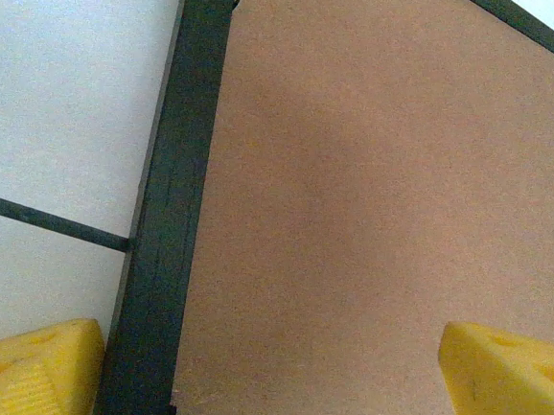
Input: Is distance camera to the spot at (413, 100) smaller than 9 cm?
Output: No
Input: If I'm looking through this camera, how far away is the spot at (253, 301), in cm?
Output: The camera is 12.2 cm from the spot at (253, 301).
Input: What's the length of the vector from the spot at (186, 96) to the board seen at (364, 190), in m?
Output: 0.079 m
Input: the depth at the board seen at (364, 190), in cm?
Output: 15.4 cm.
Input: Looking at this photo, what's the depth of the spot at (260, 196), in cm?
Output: I'd estimate 13.1 cm.
